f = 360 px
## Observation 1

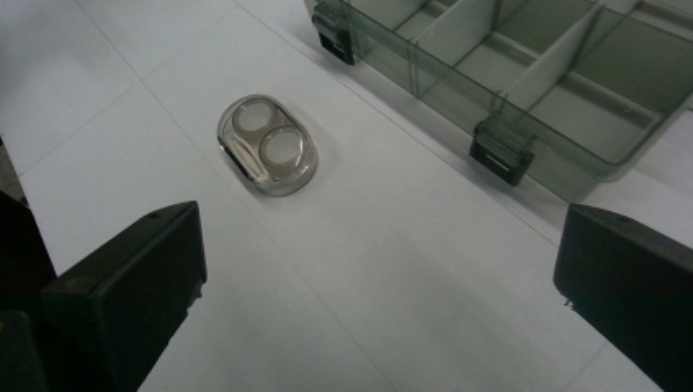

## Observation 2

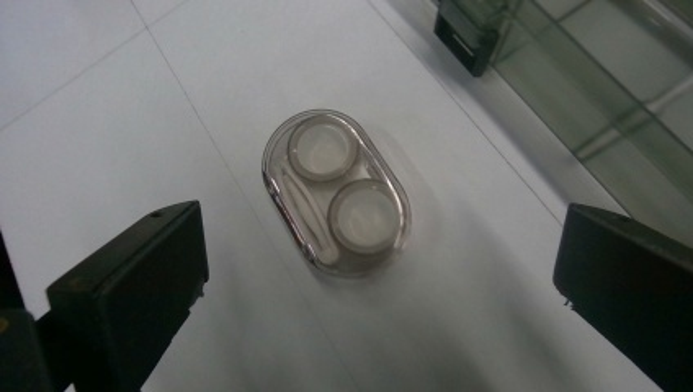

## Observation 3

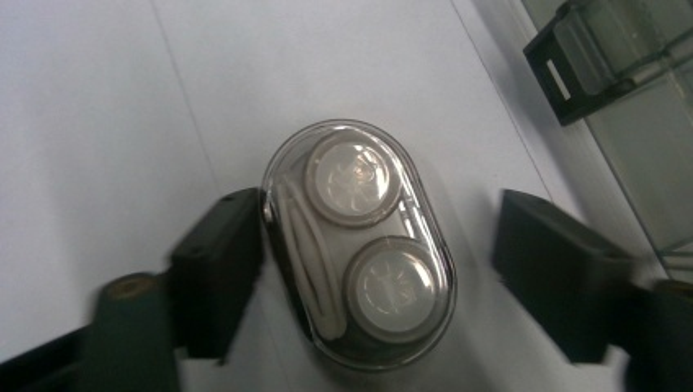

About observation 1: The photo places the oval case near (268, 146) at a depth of 18.7 cm.
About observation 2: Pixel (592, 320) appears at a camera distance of 8.2 cm.
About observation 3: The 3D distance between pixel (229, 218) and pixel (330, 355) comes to 4.2 cm.
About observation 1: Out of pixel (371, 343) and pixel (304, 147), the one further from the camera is pixel (304, 147).
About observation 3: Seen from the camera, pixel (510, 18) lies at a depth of 11.6 cm.
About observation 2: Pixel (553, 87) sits 11.2 cm from the camera.
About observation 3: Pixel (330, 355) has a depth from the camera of 8.6 cm.
